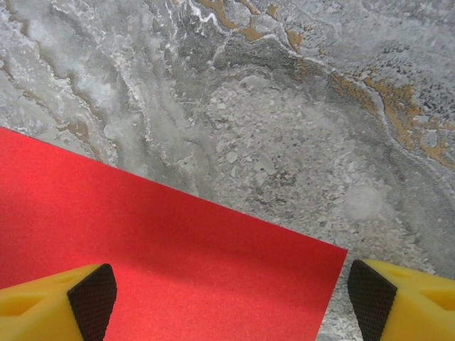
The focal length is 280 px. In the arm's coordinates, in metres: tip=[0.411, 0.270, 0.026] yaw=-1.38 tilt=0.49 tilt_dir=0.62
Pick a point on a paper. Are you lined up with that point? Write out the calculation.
Paper: pixel (163, 271)
Going straight down, the gripper lands at: (237, 265)
Error right in the picture ≈ -0.029 m
Error up in the picture ≈ -0.004 m
Picture right, in the arm's axes = (cos(yaw), sin(yaw)) = (cos(-1.38), sin(-1.38)) = (0.190, -0.982)
Picture up, in the arm's axes = (-sin(yaw), cos(yaw)) = (0.982, 0.190)
Move = error right · picture right + error up · picture up = -0.029 · (0.190, -0.982) + (-0.004) · (0.982, 0.190) = (-0.009, 0.028) m
Goal = tip + move = (0.411, 0.270) + (-0.009, 0.028) = (0.402, 0.298) m
Distance to move = √((-0.009)² + 0.028²) = 0.029 m
Lined up (within 0.02 m)? 0.029 ≥ 0.02, so no
